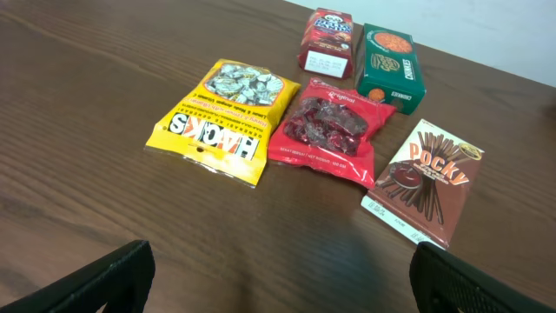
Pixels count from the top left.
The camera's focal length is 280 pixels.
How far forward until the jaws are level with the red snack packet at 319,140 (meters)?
Approx. 0.183 meters

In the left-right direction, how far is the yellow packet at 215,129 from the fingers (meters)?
Left 0.062 meters

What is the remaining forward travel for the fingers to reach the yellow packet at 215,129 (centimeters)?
Approx. 18.4 centimeters

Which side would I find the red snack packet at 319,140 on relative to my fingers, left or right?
Right

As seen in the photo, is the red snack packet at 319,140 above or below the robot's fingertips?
Above

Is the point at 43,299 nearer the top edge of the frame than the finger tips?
No

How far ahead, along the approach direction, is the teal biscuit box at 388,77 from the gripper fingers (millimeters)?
Approx. 285 millimeters

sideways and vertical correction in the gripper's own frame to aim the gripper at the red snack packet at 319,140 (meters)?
Right 0.038 meters, then down 0.034 meters

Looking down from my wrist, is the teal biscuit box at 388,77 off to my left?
No

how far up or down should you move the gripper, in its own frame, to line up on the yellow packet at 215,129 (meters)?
Down 0.024 meters

